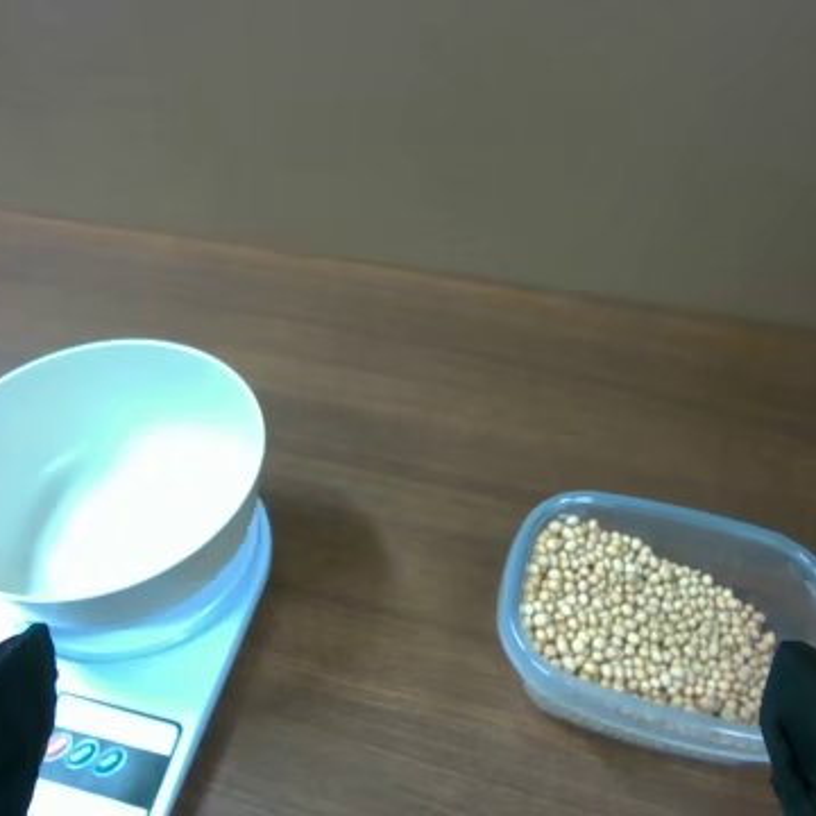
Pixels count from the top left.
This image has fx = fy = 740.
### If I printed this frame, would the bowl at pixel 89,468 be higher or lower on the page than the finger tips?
higher

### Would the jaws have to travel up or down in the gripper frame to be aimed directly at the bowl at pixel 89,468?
down

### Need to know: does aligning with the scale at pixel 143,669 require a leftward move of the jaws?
yep

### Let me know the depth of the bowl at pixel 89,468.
~434mm

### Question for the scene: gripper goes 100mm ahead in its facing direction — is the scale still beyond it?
yep

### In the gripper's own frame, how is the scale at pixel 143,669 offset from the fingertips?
left 137mm, down 203mm, forward 208mm

